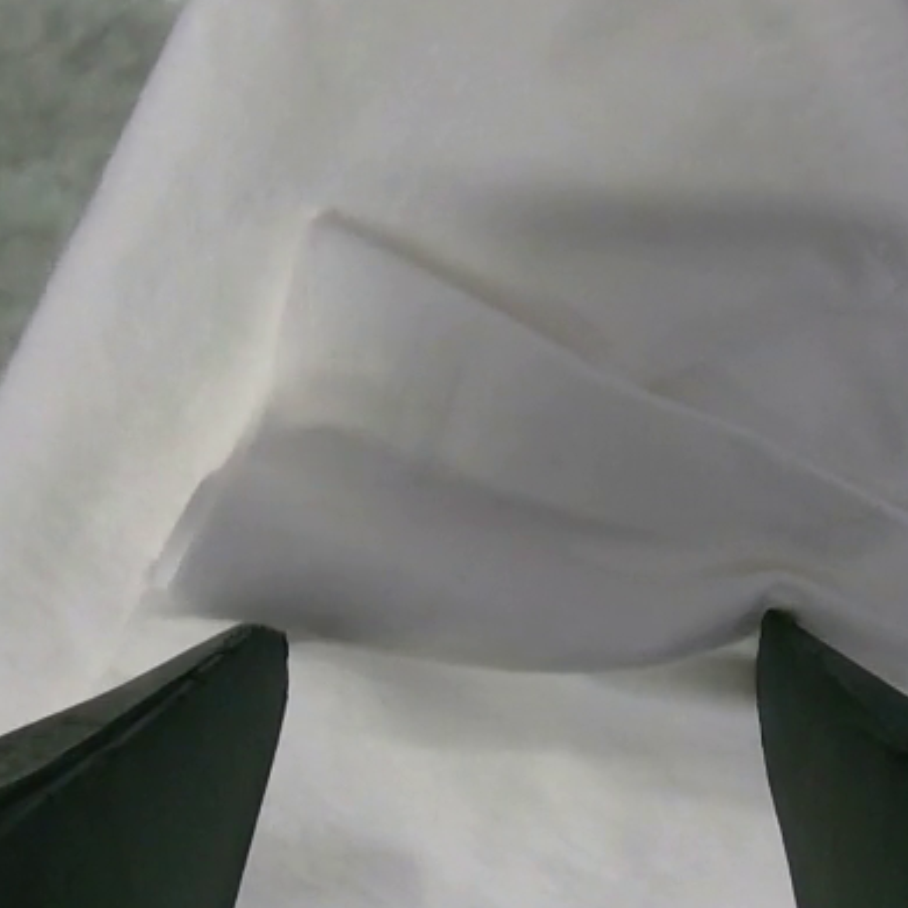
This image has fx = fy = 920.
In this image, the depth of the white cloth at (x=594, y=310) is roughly 121 mm.
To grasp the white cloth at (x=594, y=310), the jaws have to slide right.
